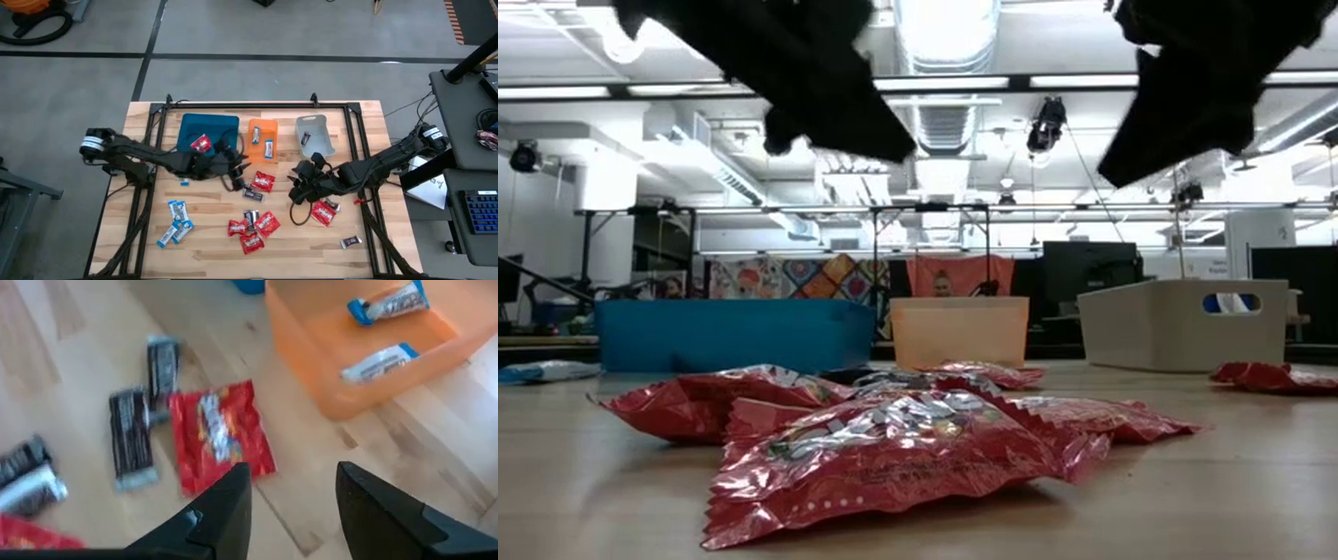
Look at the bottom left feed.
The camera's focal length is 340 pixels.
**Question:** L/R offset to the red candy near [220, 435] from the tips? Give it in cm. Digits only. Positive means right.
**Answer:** -4.9

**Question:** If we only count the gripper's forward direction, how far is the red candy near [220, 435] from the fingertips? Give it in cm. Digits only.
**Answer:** 14.2

